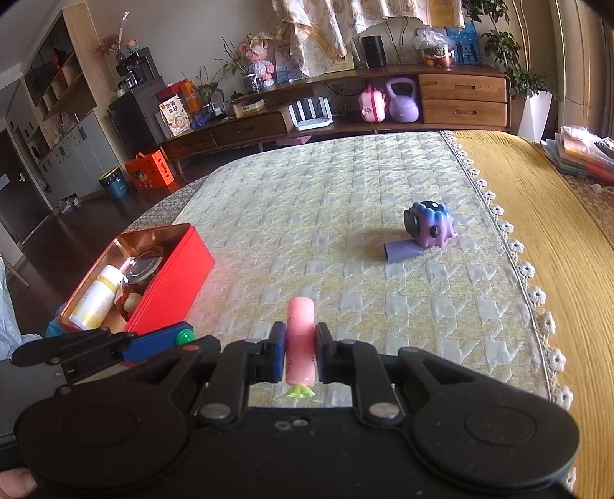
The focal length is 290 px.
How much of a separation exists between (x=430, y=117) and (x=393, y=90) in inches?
10.17

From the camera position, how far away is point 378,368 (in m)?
0.077

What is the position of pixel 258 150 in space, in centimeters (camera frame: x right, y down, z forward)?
(-30.7, -80.0, 193.7)

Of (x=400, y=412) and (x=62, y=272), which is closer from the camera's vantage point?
(x=400, y=412)

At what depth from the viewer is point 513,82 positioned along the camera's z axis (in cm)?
94.3

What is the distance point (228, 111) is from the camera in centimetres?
172.2

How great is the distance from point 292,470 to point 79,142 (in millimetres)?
3636

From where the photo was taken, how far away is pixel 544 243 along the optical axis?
0.239m

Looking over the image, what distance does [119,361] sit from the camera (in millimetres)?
158

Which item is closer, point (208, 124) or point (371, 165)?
point (371, 165)

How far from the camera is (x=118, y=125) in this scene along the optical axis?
6.530 ft

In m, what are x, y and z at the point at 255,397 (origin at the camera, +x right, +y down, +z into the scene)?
(-0.038, 0.113, 0.218)

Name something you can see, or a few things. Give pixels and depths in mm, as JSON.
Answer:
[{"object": "purple toy creature", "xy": [431, 227], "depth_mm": 256}, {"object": "pink tube", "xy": [301, 337], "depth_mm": 132}, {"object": "short lilac tube", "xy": [400, 250], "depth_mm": 278}]

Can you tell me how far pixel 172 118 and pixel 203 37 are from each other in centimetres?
70.9

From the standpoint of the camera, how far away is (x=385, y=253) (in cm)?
30.1

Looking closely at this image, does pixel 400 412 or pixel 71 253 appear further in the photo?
pixel 71 253

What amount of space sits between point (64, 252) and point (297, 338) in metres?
2.968

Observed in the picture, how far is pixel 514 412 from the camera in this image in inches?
1.77
